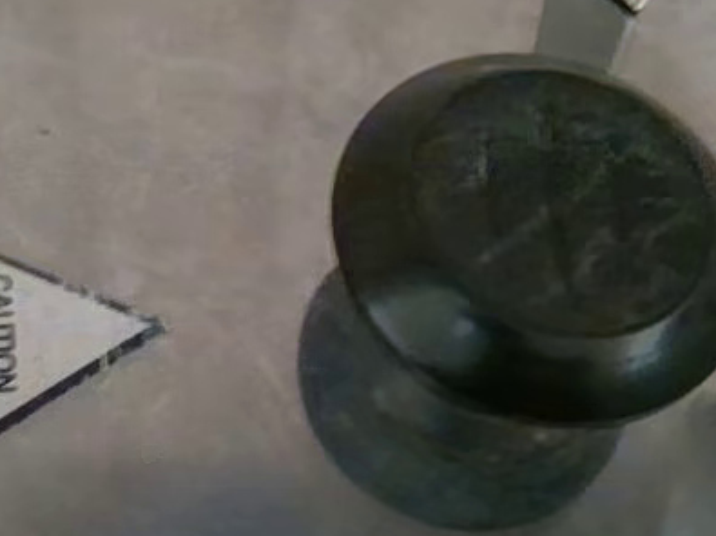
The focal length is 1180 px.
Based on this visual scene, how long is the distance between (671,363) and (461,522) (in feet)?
0.10

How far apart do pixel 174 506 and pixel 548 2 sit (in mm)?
99

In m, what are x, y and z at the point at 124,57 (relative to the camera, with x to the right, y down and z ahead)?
(-0.025, -0.022, 0.124)

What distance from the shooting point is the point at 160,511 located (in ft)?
0.34

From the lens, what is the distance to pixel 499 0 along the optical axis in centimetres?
16.4

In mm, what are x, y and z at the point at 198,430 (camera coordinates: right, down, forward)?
(-15, 15, 107)

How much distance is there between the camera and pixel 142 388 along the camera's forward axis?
0.354ft

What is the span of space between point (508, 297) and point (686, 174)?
0.088ft

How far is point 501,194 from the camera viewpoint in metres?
0.12

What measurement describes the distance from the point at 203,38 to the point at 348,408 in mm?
44

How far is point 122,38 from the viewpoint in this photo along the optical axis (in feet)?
0.41

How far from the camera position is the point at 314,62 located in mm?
129

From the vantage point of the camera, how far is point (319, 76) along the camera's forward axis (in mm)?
129

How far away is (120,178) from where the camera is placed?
0.386 feet

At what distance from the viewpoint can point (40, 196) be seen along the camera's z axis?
4.56 inches

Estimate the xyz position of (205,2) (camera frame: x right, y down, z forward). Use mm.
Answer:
(-17, -28, 129)
